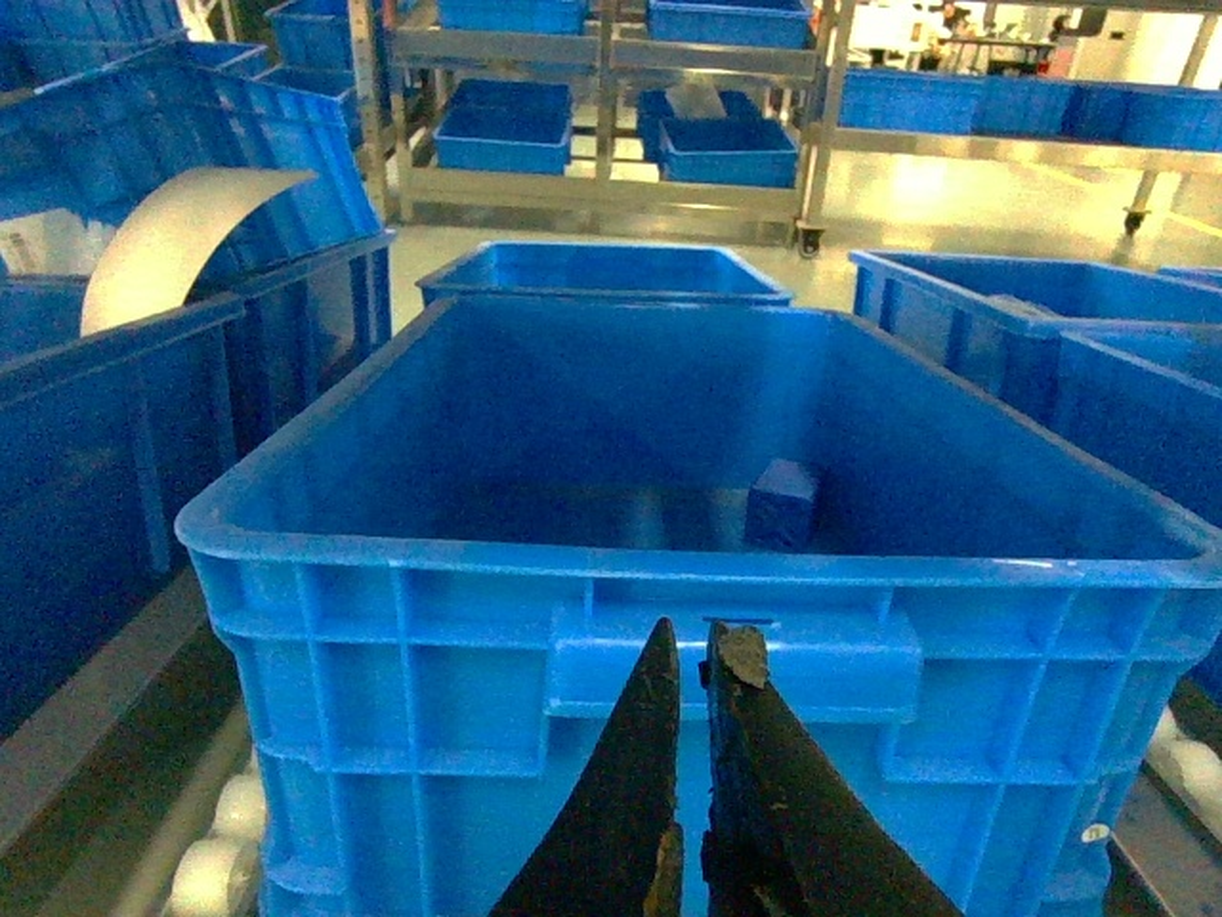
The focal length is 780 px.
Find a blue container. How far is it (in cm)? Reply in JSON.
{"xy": [697, 276], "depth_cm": 97.6}
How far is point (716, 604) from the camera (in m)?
0.216
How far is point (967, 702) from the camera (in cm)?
23.6
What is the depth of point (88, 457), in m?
0.408
